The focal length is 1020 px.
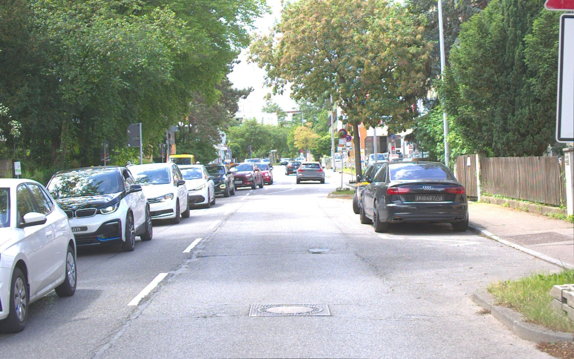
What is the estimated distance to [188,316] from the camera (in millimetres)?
10327

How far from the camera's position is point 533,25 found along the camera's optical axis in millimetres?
28825

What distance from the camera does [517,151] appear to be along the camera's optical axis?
28863 millimetres

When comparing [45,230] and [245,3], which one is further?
[245,3]

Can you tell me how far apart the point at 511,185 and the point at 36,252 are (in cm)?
1951

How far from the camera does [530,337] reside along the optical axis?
826 centimetres

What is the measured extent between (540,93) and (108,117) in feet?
67.6

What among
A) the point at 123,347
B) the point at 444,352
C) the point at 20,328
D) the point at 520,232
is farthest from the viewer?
the point at 520,232

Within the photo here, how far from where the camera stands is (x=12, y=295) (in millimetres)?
9193

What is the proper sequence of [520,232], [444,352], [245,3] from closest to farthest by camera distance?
[444,352] < [520,232] < [245,3]

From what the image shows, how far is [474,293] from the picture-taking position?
11474mm

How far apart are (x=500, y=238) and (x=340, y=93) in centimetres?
2211

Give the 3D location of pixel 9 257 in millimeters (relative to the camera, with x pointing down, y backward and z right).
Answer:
(743, -9353, -2514)

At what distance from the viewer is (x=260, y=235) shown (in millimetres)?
20969

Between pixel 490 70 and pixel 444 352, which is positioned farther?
pixel 490 70

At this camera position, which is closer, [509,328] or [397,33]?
[509,328]

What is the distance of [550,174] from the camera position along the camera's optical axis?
23395 mm

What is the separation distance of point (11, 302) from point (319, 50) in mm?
30364

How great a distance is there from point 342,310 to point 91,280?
4.89 metres

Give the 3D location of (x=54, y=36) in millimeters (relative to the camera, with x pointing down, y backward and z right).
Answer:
(-5265, -38819, -8721)

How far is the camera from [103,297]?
1206cm

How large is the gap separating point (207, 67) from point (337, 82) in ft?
47.8

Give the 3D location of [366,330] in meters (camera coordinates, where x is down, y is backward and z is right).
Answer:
(1.36, -9.10, 0.73)
